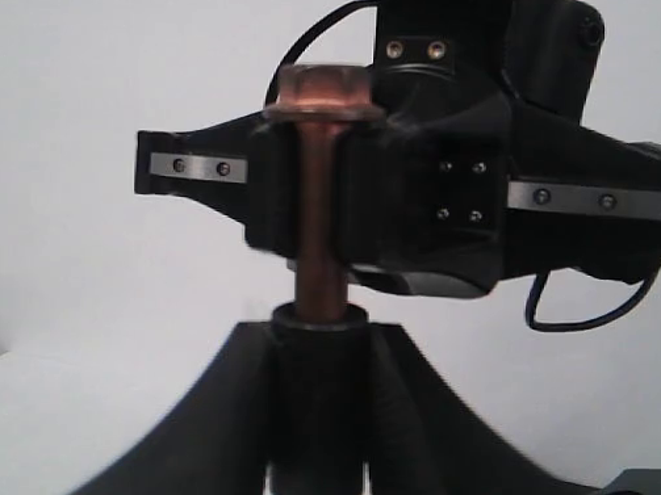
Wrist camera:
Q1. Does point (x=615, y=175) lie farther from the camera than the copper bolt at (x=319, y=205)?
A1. yes

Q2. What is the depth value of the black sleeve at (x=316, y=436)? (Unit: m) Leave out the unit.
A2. 0.107

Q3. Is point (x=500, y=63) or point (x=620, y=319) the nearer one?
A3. point (x=500, y=63)

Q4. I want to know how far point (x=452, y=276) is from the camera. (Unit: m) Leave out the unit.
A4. 0.162

